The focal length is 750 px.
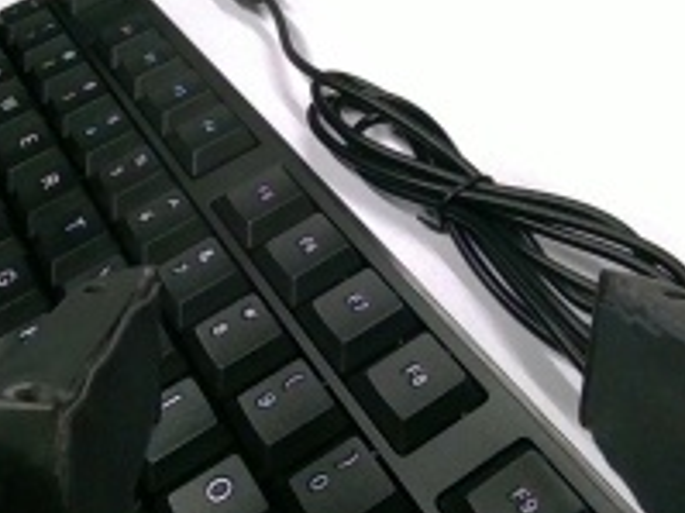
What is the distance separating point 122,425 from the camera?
79 millimetres

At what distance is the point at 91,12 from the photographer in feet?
0.758

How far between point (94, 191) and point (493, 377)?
0.107m

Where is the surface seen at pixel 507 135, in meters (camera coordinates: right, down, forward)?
(0.044, -0.032, 0.203)

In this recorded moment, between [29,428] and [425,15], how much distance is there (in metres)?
0.208

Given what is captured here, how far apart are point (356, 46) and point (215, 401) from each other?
0.447ft

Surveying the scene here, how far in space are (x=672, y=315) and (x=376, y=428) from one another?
0.203ft

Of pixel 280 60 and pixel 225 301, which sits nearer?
pixel 225 301

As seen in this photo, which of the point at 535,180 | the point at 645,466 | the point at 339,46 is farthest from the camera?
the point at 339,46

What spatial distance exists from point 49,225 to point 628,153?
144 millimetres

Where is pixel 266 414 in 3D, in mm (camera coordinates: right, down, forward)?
(-14, 28, 133)

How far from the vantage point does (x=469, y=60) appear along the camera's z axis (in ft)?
0.738

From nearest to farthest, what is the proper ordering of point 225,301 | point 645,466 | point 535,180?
point 645,466, point 225,301, point 535,180

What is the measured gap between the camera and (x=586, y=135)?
0.200m

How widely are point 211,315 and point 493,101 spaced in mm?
107

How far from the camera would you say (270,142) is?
7.21 inches

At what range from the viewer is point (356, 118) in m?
0.210

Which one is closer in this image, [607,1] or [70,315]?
[70,315]

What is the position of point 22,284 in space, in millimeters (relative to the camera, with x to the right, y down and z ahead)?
(-71, 6, 161)

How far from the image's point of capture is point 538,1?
0.788 feet

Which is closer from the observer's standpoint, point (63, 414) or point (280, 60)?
point (63, 414)

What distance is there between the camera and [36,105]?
0.208m

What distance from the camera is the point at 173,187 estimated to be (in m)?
0.174
